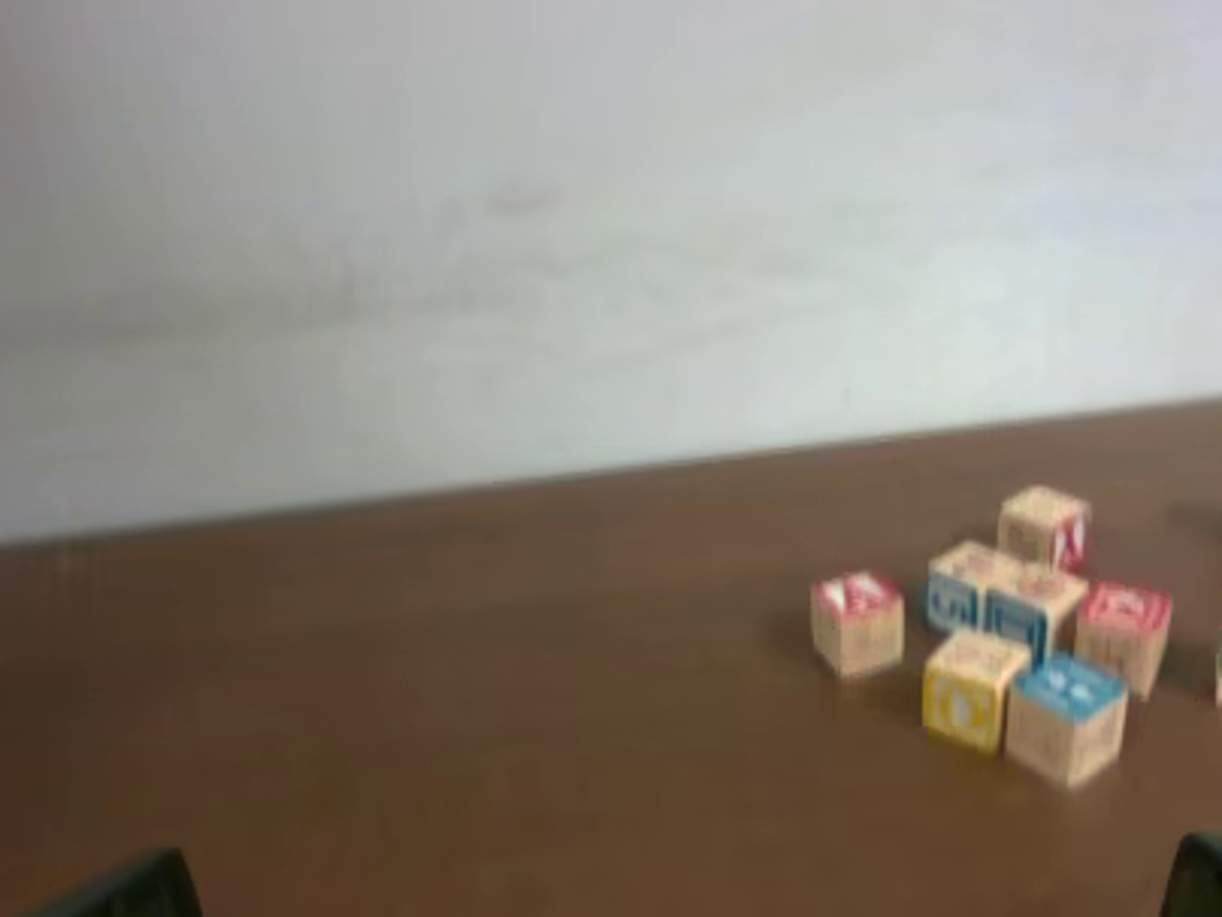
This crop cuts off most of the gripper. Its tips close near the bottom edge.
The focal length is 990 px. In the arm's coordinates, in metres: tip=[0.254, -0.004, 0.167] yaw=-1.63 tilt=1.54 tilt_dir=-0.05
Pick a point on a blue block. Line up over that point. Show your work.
Blue block: pixel (1066, 685)
Where the gripper would land: below the picture
Offset right in the picture ≈ 0.124 m
Offset up in the picture ≈ 0.225 m
Picture right, in the arm's axes = (cos(yaw), sin(yaw)) = (cos(-1.63), sin(-1.63)) = (-0.059, -0.998)
Picture up, in the arm's axes = (-sin(yaw), cos(yaw)) = (0.998, -0.059)
Move = offset right × picture right + offset up × picture up = 0.124 × (-0.059, -0.998) + 0.225 × (0.998, -0.059) = (0.217, -0.137) m
Target = tip + move = (0.254, -0.004) + (0.217, -0.137) = (0.471, -0.141) m
Length of the move = √(0.217² + (-0.137)²) = 0.257 m
Already lined up (within 0.02 m)? 0.257 ≥ 0.02, so no
